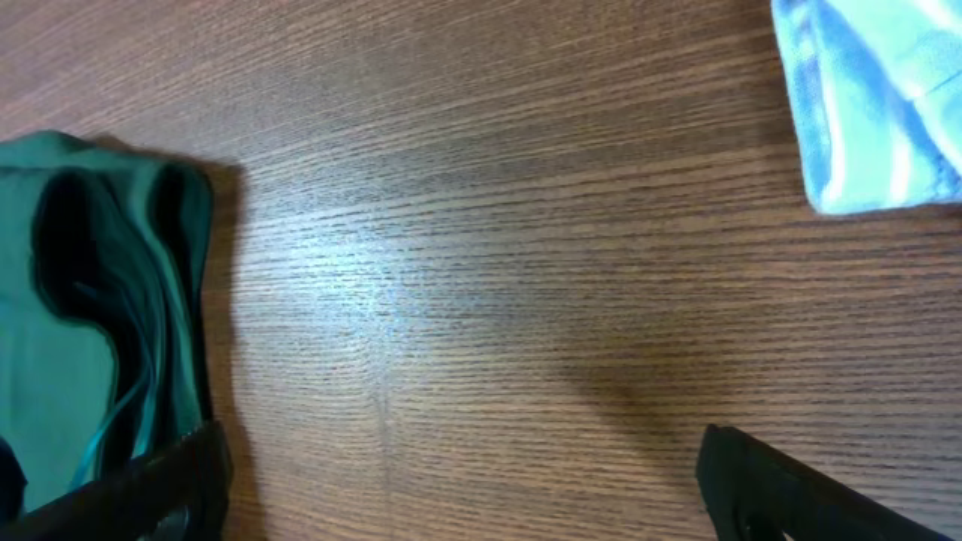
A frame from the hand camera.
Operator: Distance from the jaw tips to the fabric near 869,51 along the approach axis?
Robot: Around 2.6 cm to go.
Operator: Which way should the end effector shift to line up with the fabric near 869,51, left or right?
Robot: I'm going with right.
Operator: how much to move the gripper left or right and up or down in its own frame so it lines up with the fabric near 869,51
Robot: You'd move 7.2 cm right and 7.1 cm up.
